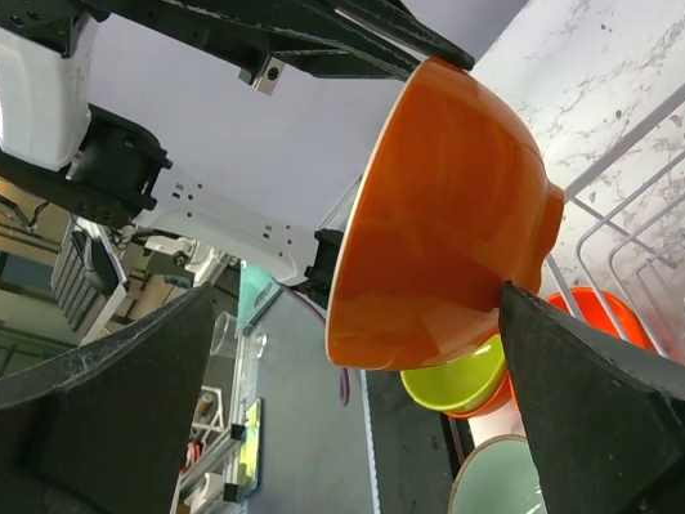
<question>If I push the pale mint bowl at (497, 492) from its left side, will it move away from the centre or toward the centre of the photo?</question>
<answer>away from the centre</answer>
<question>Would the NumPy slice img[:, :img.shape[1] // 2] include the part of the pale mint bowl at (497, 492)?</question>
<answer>no</answer>
